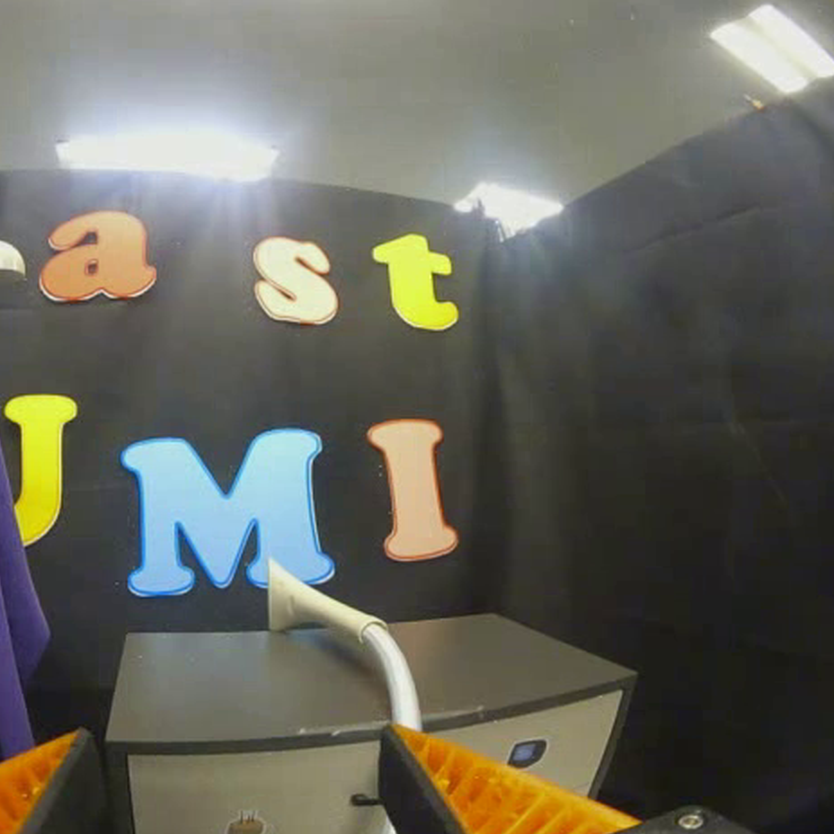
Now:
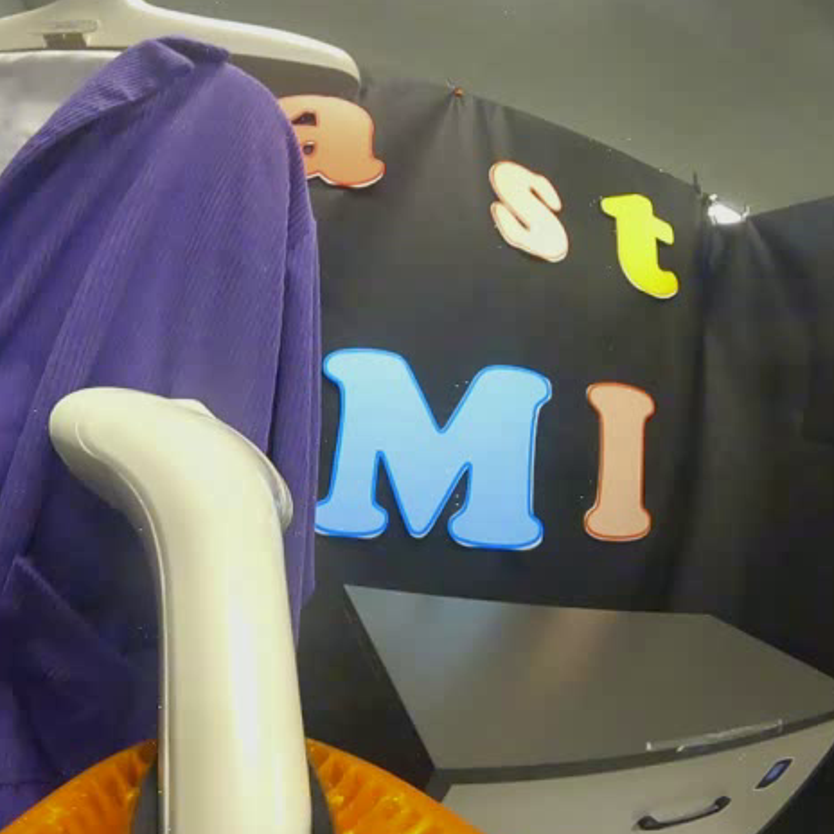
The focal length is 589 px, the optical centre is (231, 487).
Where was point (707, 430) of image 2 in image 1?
[510, 439]
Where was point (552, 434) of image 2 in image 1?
[331, 479]
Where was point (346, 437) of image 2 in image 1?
[148, 515]
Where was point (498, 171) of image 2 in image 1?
[263, 250]
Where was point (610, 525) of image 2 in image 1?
[411, 547]
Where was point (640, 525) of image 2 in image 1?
[445, 541]
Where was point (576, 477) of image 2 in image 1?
[366, 511]
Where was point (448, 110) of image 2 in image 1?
[215, 201]
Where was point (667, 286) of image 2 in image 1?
[446, 316]
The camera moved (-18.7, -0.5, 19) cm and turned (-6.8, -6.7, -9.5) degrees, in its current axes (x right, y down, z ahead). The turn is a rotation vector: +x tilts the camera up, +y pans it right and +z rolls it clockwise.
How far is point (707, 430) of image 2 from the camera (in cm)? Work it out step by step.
Match in image 1: (510, 439)
Lens distortion: too large to triangulate
Depth ≈ 83.8 cm
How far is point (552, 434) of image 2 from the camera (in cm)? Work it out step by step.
Match in image 1: (331, 479)
Lens distortion: too large to triangulate
Depth ≈ 84.1 cm
